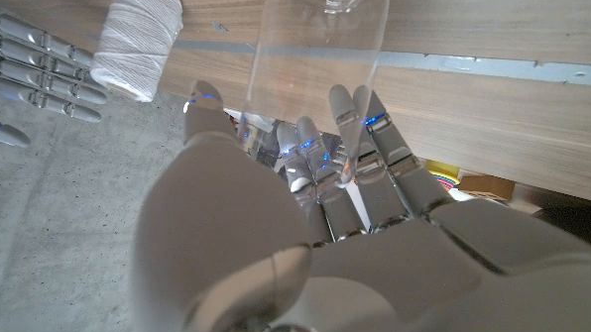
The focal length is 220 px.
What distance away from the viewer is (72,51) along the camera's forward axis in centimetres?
25.8

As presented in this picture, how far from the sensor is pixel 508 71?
0.532ft

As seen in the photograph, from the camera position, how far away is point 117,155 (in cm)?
75.1

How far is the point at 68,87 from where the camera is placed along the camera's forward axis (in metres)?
0.264

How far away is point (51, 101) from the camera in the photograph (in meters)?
0.258

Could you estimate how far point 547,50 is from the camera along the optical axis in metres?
0.136

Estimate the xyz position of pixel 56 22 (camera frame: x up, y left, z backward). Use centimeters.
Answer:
(25.7, 46.9, -44.4)

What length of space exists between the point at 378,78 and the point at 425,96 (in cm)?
5.1

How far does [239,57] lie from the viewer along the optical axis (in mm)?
300

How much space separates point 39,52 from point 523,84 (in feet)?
1.533

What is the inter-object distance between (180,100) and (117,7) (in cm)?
78.5

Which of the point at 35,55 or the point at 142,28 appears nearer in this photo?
the point at 142,28

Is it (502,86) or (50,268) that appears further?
(50,268)

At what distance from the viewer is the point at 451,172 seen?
0.487 meters

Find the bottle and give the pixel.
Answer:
(318,49)

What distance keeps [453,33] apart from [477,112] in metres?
0.108

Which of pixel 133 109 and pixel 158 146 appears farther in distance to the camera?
pixel 158 146

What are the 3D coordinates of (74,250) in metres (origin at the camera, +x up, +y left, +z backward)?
(-0.254, 0.721, -0.704)
